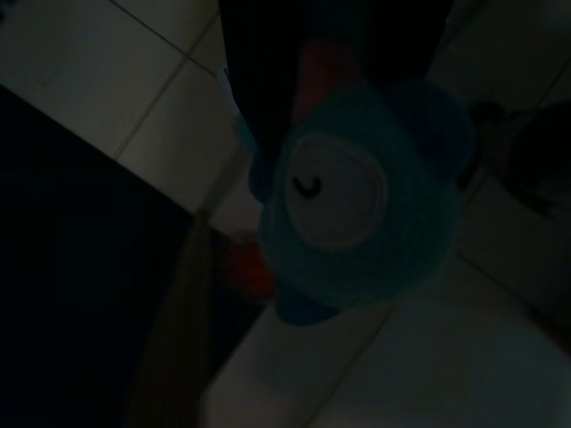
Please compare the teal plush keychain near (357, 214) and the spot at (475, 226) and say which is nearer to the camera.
The teal plush keychain near (357, 214)
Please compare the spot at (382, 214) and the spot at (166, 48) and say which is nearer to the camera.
The spot at (382, 214)
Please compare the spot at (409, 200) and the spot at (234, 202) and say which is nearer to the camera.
The spot at (409, 200)
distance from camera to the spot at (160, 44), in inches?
26.9 inches
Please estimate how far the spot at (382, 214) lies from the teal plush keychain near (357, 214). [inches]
0.2 inches
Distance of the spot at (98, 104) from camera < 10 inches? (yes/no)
No
